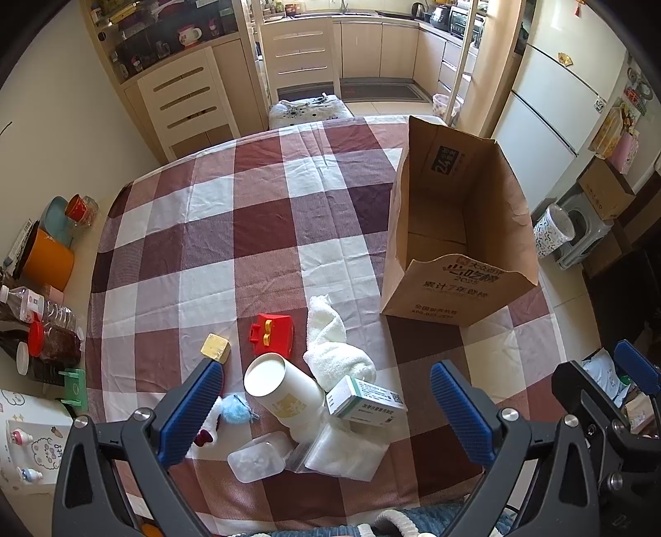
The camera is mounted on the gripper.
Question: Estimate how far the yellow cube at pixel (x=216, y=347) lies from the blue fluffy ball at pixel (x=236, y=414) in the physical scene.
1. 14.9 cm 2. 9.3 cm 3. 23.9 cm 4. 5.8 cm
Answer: 2.

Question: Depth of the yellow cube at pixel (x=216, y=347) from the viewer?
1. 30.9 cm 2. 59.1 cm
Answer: 1.

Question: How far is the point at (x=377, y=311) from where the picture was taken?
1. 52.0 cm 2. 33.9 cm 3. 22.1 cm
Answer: 2.

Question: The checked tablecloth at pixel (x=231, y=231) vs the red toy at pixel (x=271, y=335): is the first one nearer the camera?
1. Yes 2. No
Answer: 2.

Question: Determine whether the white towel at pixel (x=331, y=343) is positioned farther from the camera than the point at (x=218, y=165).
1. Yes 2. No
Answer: 2.

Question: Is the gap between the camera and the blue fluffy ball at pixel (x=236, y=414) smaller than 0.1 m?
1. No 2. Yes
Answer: 1.

